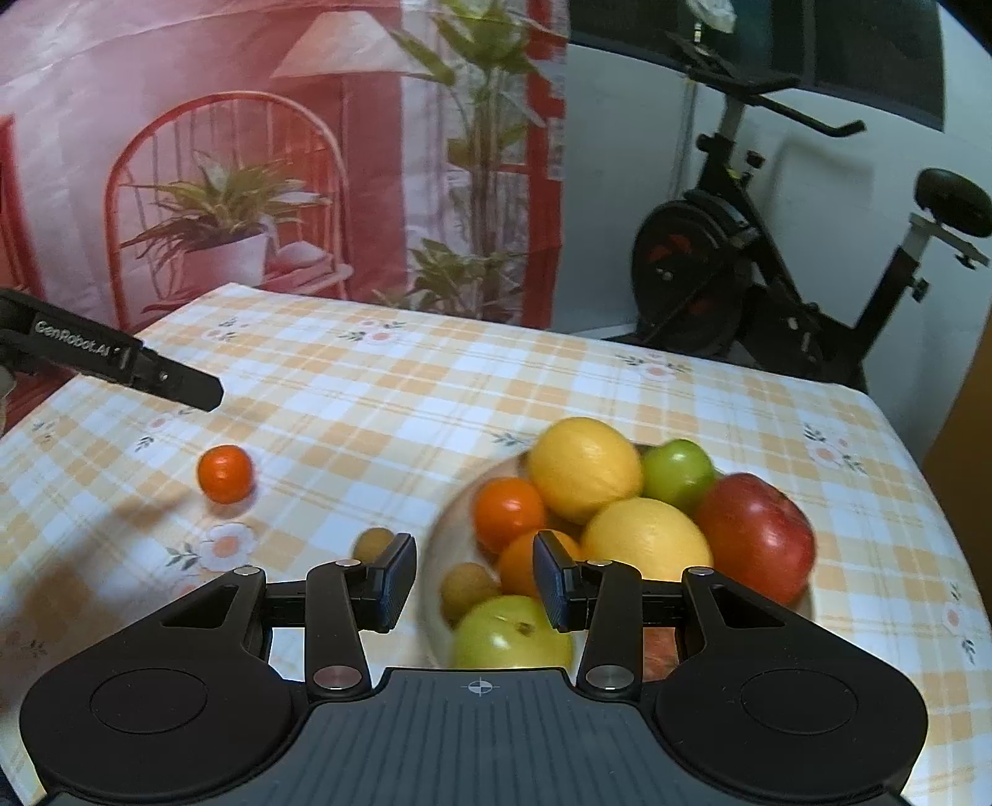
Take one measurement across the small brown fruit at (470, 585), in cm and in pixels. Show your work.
Actual span ≈ 2.7 cm
Edges: (440, 608), (489, 571)
Span in the image = √((489 - 440)² + (608 - 571)²) = 61 px
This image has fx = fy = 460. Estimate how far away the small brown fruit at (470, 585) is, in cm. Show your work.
Depth = focal length × actual span / span in the image = 460 × 2.7 / 61 = 20.4 cm
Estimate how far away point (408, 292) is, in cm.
87.7
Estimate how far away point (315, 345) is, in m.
0.442
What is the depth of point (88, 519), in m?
0.244
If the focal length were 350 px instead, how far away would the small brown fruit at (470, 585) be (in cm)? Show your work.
Depth = focal length × actual span / span in the image = 350 × 2.7 / 61 = 15.5 cm
